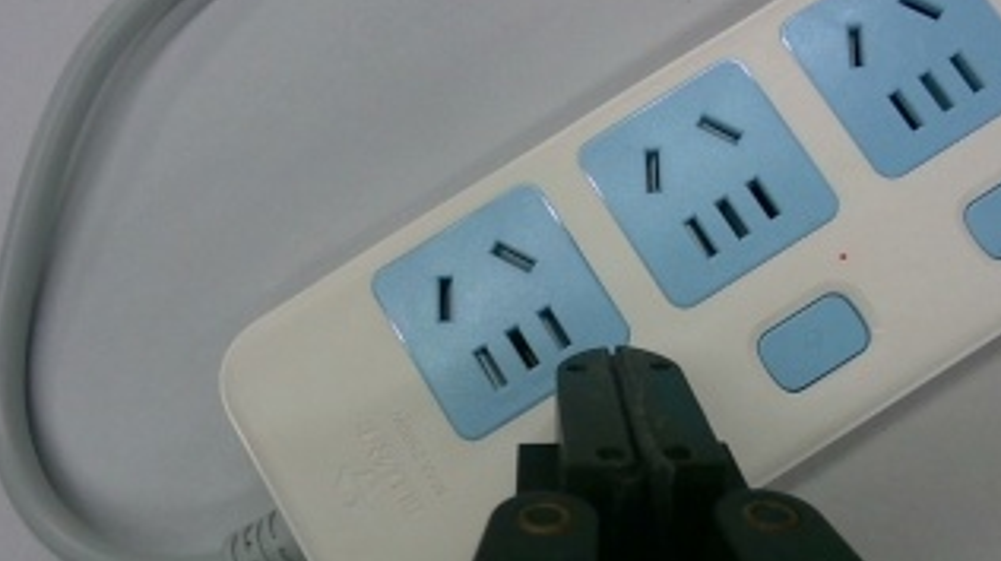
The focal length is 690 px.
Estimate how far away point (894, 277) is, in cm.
11.6
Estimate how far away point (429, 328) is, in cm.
11.8
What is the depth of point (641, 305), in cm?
11.7
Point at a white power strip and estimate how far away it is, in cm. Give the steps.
Position in the image: (894, 160)
Opposite edges: (601, 110), (812, 452)
Apparent size = √((812 − 601)² + (452 − 110)²) = 402 px
True size ≈ 6.9 cm
Depth = focal length × true size ÷ apparent size = 690 × 6.9 ÷ 402 = 11.8 cm
